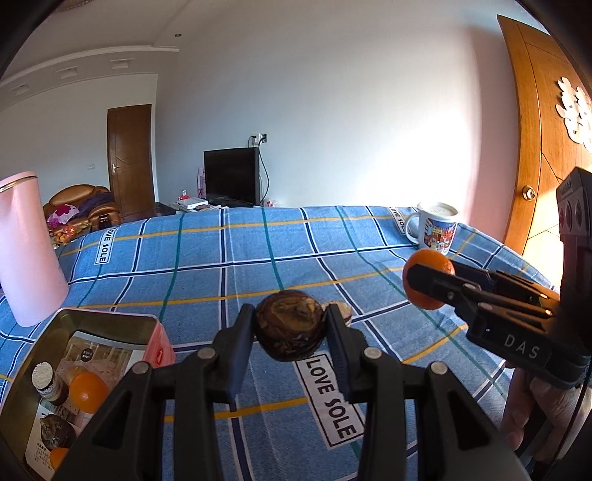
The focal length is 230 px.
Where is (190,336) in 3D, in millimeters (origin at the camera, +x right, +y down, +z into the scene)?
(-103, 87, 208)

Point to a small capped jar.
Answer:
(48,381)

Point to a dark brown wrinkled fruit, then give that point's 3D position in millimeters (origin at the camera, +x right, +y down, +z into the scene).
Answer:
(291, 329), at (1, 36, 101)

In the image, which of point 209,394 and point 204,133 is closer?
point 209,394

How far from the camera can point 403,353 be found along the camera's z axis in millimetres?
192

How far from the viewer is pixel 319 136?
1.303m

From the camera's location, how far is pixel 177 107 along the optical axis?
2.428 meters

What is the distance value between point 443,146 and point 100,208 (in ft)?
11.791

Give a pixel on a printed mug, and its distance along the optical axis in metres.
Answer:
[435,229], 0.376 metres

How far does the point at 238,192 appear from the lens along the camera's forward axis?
1.727 meters

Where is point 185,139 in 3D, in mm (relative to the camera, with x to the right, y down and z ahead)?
(-1364, -1486, 2466)

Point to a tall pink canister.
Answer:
(28, 248)

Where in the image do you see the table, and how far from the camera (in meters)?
(229, 266), 0.339 meters

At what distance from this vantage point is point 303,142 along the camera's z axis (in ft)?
4.580

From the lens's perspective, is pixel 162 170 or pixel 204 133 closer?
pixel 204 133

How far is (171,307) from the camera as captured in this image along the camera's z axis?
247 mm

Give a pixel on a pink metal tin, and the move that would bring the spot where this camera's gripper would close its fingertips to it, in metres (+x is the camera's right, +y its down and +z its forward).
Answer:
(111, 322), offset (-0.175, 0.033, 0.034)

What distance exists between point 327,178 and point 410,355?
1.326 meters

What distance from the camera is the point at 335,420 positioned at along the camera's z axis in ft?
0.442

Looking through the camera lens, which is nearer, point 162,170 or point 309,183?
point 309,183

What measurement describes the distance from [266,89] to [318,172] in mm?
831

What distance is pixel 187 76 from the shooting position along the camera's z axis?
2.100 m

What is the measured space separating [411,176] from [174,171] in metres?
3.181
